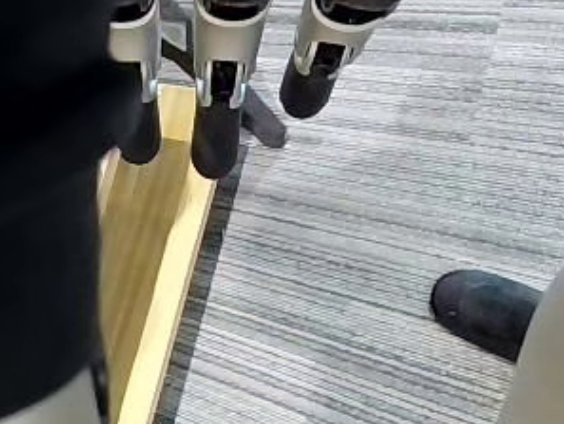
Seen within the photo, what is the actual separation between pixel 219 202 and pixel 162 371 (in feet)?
0.665

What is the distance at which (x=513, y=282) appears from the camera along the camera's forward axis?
1.851 feet

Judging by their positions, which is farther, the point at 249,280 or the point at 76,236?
the point at 249,280

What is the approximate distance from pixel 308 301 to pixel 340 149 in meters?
0.165

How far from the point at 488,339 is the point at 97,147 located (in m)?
0.553

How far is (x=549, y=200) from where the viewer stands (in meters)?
0.569

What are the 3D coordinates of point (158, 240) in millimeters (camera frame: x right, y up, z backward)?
(-123, -28, -560)

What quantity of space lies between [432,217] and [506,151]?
9.1 cm

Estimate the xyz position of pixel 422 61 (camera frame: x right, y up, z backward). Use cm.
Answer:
(14.1, 15.6, -62.1)

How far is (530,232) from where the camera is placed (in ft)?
1.867

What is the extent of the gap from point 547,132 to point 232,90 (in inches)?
19.73

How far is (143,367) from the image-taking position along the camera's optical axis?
1.814 feet

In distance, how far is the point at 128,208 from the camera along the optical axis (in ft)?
1.844

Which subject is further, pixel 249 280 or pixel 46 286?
pixel 249 280

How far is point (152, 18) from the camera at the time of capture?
100 millimetres

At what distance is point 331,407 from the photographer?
0.596m

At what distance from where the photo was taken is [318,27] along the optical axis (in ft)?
0.413

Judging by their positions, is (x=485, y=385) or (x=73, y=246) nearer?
(x=73, y=246)

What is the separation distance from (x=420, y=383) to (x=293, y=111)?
0.461 metres

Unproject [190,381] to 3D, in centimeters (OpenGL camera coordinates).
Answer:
(-10.3, -18.9, -64.3)

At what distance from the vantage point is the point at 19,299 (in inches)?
1.97
